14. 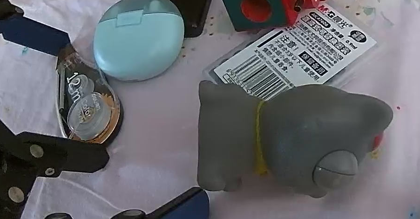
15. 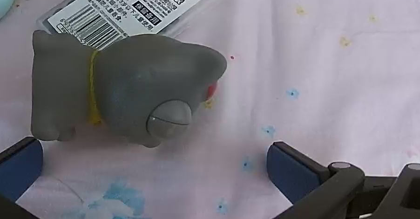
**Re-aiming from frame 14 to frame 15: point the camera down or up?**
down

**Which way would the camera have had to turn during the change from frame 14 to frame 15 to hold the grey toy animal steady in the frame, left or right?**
left

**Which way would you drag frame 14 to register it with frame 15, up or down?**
up

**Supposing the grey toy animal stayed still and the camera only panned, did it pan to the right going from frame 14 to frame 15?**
yes

